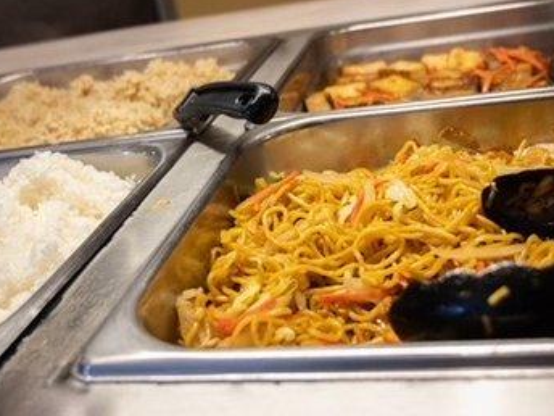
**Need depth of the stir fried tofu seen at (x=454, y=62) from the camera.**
0.653m

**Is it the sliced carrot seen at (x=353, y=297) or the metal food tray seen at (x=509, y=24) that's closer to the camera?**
the sliced carrot

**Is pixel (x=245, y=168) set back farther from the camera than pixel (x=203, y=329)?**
yes

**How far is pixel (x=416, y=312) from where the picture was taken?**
0.366m

